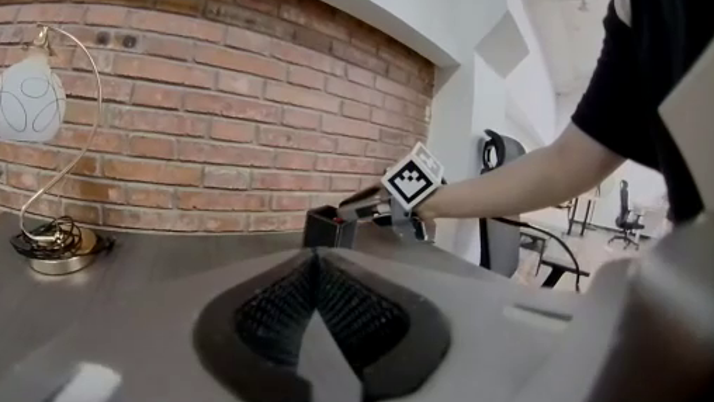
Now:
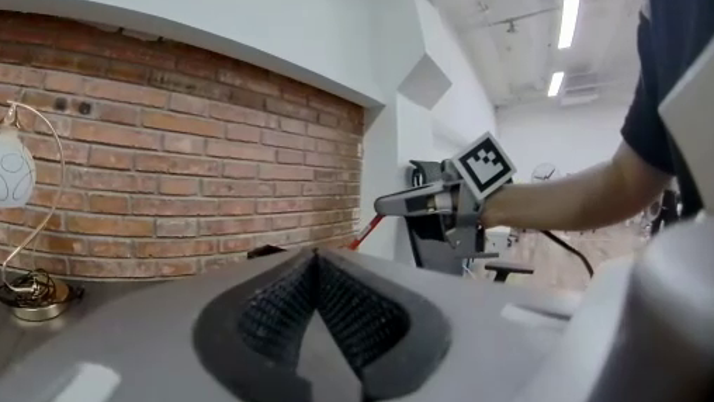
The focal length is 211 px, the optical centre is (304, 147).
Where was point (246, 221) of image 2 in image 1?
[303, 177]
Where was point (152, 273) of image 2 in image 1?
[195, 227]
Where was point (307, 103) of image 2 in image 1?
[376, 52]
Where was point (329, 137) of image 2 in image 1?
[398, 93]
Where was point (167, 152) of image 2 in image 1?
[222, 92]
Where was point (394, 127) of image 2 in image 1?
[470, 89]
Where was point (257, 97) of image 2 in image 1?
[323, 39]
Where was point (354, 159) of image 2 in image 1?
[421, 123]
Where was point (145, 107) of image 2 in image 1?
[198, 41]
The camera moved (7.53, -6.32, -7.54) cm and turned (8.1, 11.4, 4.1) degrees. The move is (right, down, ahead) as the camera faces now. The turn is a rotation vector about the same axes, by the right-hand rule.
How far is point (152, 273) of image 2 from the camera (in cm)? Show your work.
In image 1: (195, 227)
Lens distortion: too large to triangulate
Depth by eye ≈ 45.8 cm
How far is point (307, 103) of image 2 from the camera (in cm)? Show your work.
In image 1: (376, 52)
Lens distortion: too large to triangulate
Depth by eye ≈ 83.0 cm
